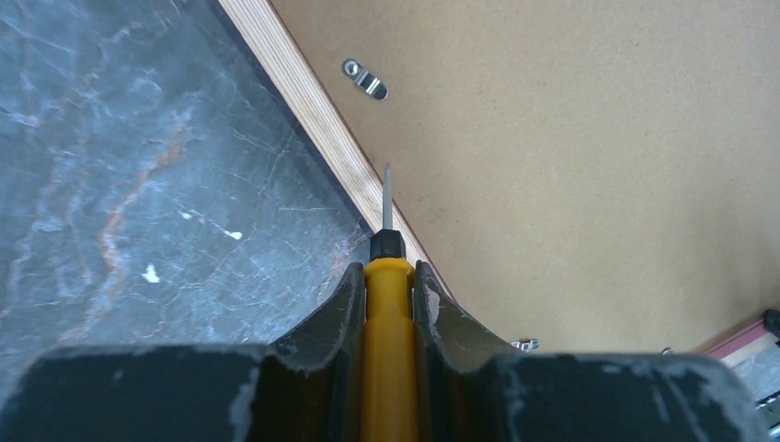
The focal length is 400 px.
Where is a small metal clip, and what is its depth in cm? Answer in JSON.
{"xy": [369, 83], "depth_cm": 17.7}
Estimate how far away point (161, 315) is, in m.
0.212
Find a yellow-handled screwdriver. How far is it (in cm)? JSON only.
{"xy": [388, 407], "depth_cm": 8.9}
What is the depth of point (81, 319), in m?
0.204
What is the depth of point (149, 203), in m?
0.189
